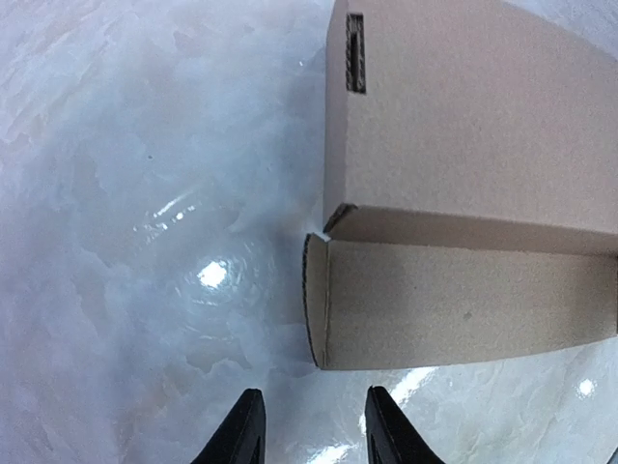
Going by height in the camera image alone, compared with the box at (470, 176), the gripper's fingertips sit lower.
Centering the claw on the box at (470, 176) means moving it 0.04 m to the right and 0.06 m up.
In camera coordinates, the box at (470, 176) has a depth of 0.08 m.
